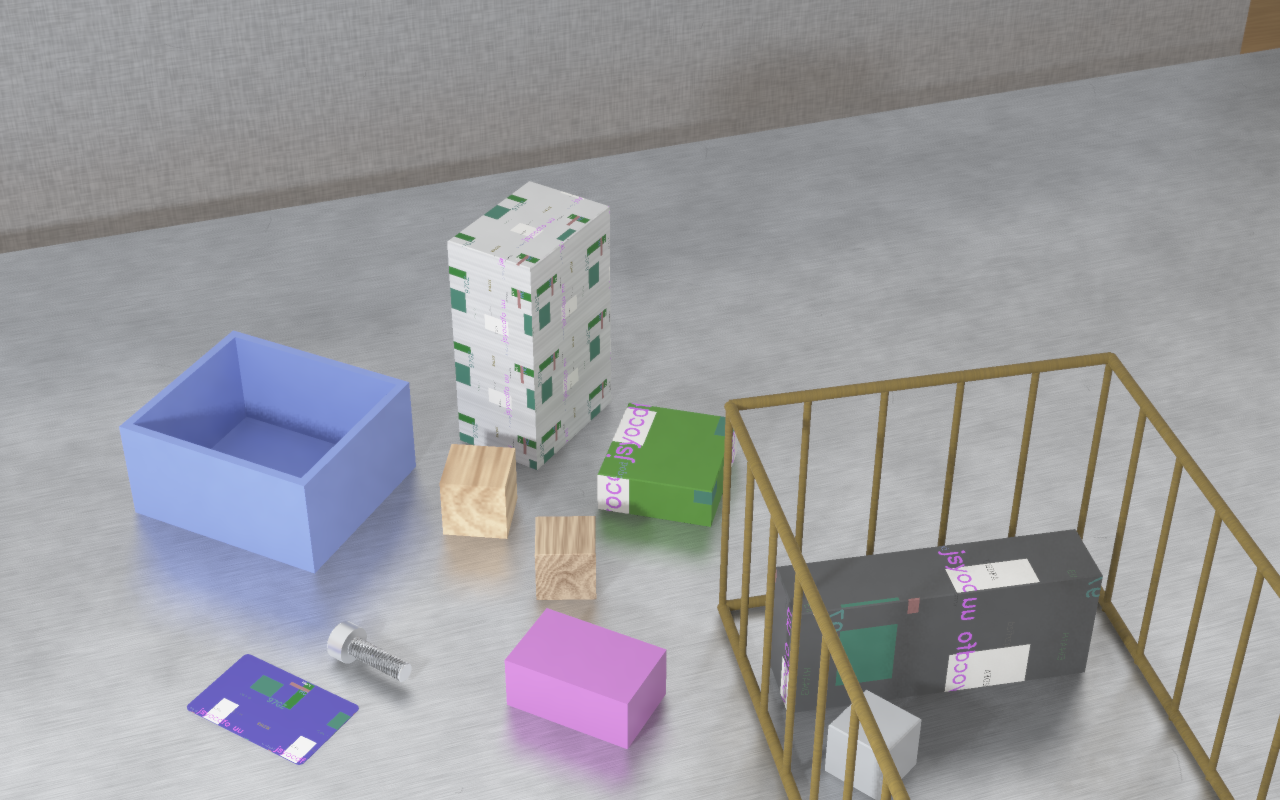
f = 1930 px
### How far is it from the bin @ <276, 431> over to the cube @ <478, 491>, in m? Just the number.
0.186

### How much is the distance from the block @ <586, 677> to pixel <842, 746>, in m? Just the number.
0.147

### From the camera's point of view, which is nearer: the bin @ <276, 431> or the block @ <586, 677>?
block

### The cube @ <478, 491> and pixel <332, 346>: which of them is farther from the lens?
pixel <332, 346>

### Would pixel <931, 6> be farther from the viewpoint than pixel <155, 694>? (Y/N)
Y

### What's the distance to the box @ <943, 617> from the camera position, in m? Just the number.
1.087

